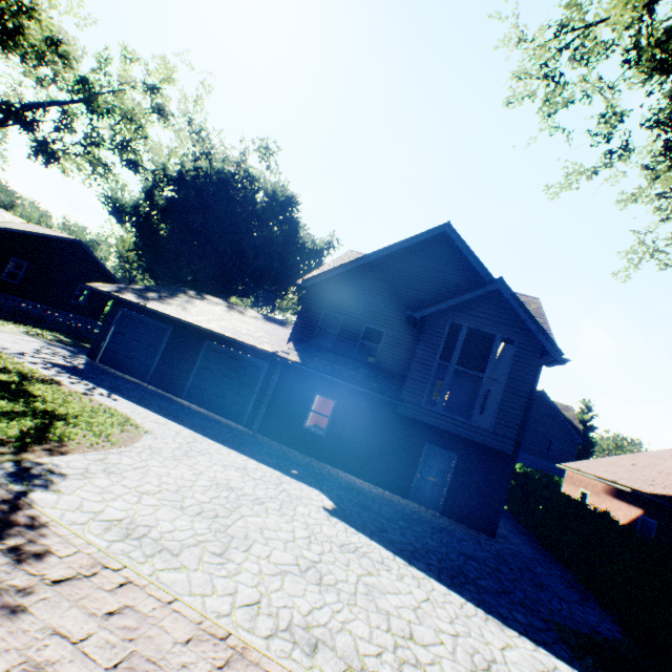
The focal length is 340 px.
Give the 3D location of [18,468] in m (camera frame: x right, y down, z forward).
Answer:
(-5.25, 2.20, 5.56)

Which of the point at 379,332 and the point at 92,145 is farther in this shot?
the point at 379,332

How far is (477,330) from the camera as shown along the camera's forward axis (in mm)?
13711

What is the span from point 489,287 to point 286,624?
11569mm

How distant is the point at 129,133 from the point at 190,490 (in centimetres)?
1750

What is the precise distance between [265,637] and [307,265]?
47495 mm

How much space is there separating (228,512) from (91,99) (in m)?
20.8

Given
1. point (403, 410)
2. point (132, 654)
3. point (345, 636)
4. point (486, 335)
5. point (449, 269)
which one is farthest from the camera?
point (449, 269)

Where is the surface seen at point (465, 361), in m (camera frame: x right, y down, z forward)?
(8.68, 1.72, 22.48)

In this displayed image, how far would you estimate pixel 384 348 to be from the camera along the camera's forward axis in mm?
14305

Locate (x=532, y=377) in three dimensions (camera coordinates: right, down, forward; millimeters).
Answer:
(6958, 1466, 11875)

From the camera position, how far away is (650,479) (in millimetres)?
14539

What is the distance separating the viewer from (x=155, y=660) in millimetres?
3236

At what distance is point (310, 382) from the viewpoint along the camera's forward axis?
14.6 m

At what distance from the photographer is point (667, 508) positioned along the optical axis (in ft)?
41.4

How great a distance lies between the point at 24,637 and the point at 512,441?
1236 centimetres

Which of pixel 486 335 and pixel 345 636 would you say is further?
pixel 486 335

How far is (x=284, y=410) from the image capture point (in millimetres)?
14602

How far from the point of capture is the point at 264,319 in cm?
1975

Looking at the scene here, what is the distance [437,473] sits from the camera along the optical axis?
12961mm

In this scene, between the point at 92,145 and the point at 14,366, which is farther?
the point at 92,145

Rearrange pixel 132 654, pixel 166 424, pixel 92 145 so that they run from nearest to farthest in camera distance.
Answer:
pixel 132 654 → pixel 166 424 → pixel 92 145

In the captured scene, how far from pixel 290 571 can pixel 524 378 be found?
33.1 feet
